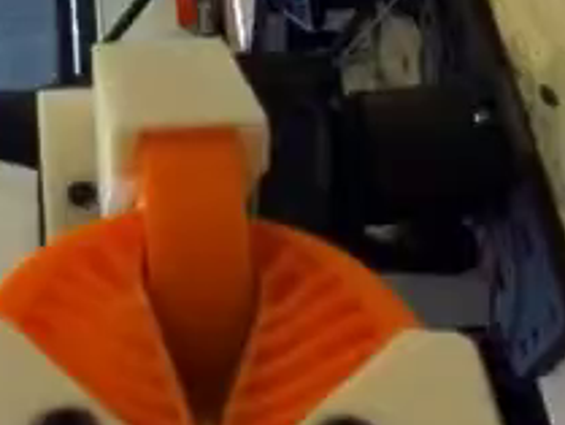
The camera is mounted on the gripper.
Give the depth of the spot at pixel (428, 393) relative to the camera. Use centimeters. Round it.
15cm
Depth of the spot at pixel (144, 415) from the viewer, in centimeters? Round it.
15cm
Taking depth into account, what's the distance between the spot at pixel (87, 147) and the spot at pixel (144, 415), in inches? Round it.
4in
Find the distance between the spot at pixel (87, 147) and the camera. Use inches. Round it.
10in
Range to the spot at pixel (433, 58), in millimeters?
505mm
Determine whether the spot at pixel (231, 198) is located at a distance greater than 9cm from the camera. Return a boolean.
True
